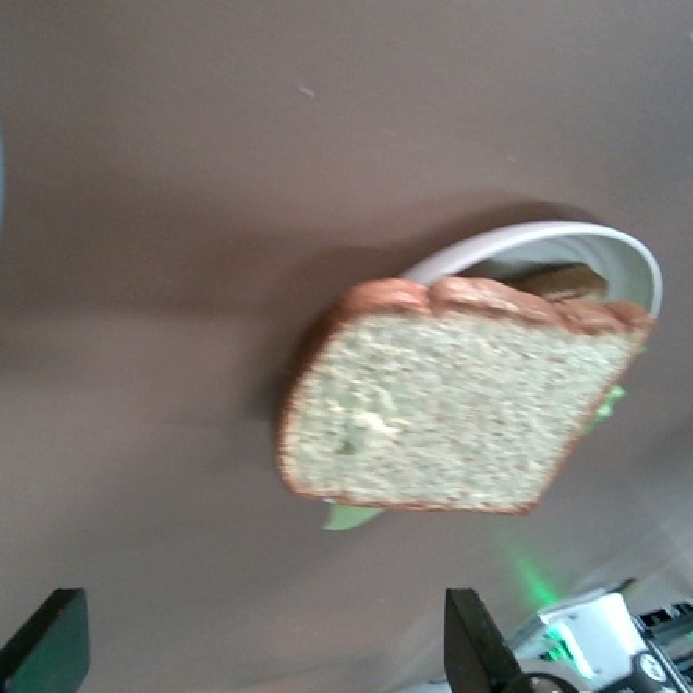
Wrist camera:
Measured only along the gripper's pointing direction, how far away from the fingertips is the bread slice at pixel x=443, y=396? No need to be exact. 86 millimeters.
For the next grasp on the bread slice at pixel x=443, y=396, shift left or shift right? Right.
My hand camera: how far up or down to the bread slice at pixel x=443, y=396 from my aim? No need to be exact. Up by 45 millimeters.
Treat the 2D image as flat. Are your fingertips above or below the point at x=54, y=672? Above.
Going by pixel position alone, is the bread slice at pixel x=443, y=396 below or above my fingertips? Above.
